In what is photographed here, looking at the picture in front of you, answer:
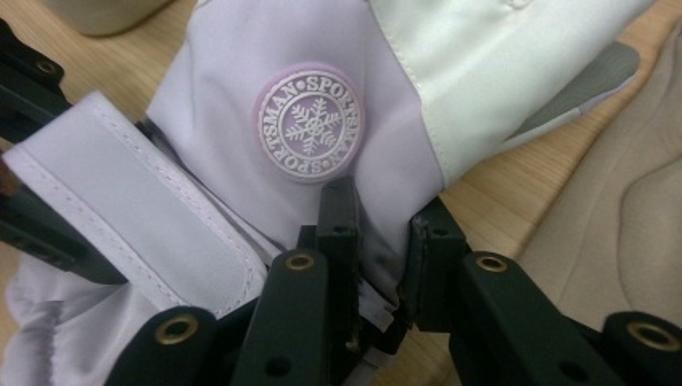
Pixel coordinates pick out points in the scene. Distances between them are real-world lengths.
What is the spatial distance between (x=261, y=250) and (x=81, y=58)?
7.77 inches

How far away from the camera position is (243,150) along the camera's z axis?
3.16 inches

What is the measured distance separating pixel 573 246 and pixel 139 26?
0.25 meters

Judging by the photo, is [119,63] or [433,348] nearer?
[433,348]

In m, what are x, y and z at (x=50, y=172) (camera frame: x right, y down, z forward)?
(-0.063, -0.004, 0.076)

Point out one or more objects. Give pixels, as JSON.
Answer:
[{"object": "round snowflake badge", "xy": [311, 123]}]

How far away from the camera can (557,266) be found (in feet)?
0.40

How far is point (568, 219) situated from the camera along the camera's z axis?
130 mm

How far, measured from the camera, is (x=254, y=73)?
0.08 m

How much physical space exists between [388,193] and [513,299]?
0.117ft

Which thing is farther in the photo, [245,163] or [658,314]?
[658,314]

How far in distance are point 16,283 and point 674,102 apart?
245mm

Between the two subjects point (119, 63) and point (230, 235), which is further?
point (119, 63)

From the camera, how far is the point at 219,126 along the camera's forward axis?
8.0cm

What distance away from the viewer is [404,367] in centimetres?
11.8

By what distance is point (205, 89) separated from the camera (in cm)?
8.0

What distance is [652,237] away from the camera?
0.13 metres

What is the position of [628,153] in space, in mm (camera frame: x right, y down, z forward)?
(112, -15, 134)
